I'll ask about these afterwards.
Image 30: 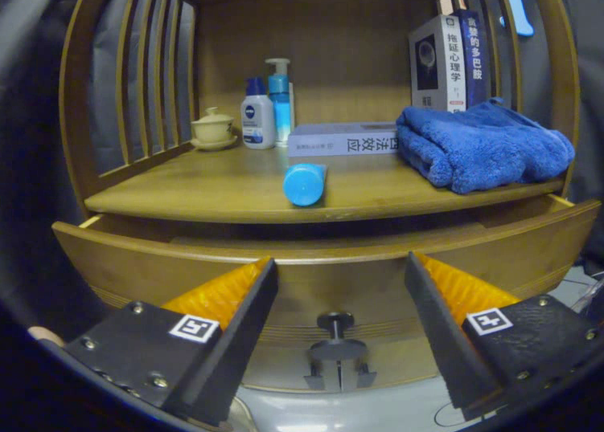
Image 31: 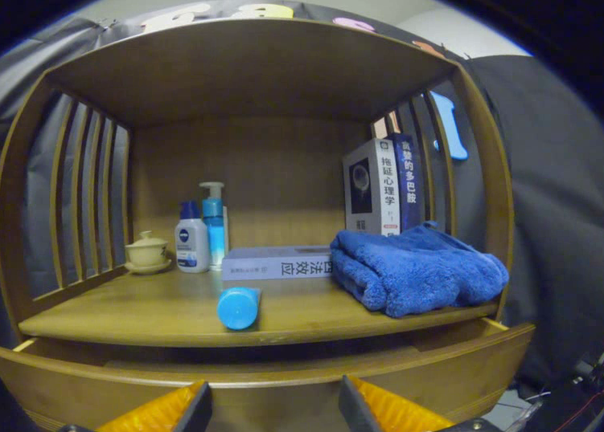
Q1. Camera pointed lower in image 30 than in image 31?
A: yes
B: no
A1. A: yes

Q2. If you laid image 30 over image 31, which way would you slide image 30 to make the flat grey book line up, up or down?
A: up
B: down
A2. B: down

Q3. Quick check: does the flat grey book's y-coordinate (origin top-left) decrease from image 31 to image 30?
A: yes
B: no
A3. A: yes

